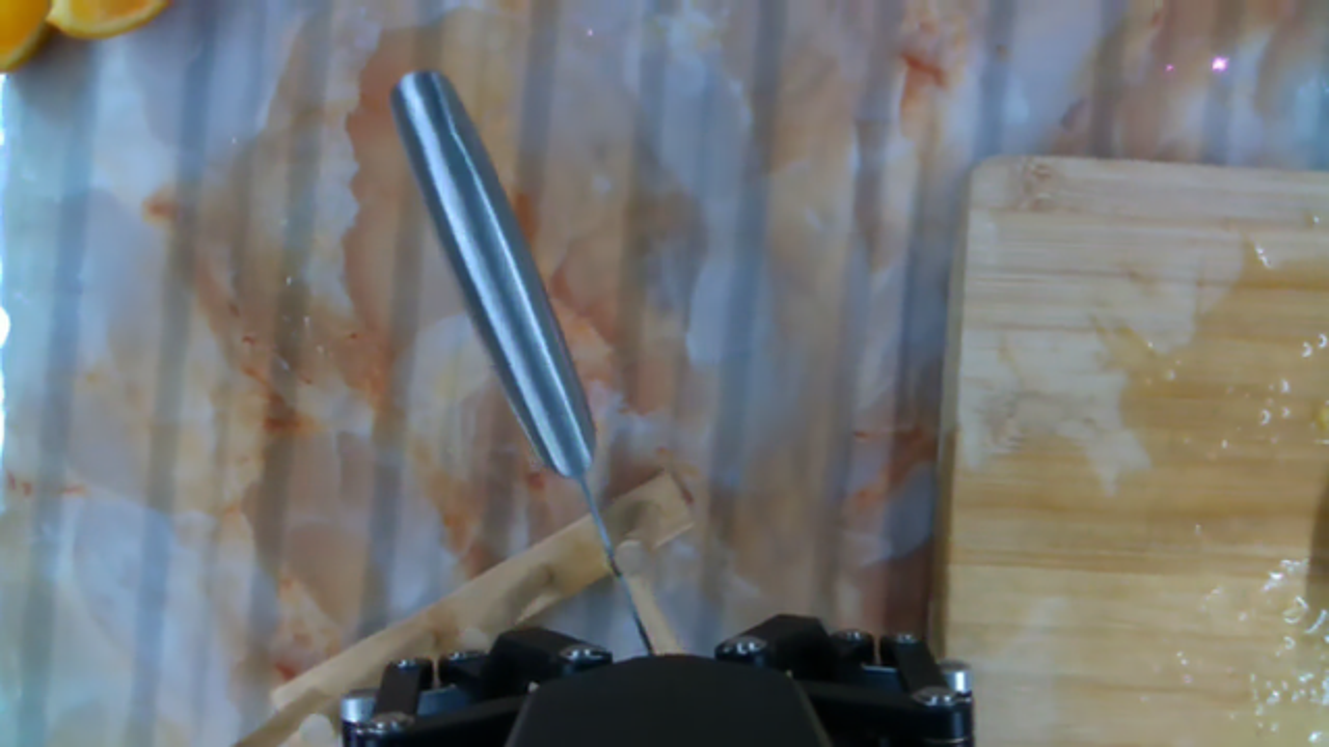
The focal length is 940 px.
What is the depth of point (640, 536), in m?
0.324
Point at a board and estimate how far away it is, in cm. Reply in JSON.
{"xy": [1132, 457], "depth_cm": 32.0}
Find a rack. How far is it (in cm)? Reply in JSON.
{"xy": [478, 602], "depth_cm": 33.5}
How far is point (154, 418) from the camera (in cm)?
33.8
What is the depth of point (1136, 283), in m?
0.319
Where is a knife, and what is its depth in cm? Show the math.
Pixel: (499, 312)
Edge pixels: (501, 379), (568, 351)
Apparent size = √((568 - 501)² + (379 - 351)²) = 73 px
Actual size ≈ 1.9 cm
Depth = focal length · actual size / apparent size = 940 · 1.9 / 73 = 24.5 cm
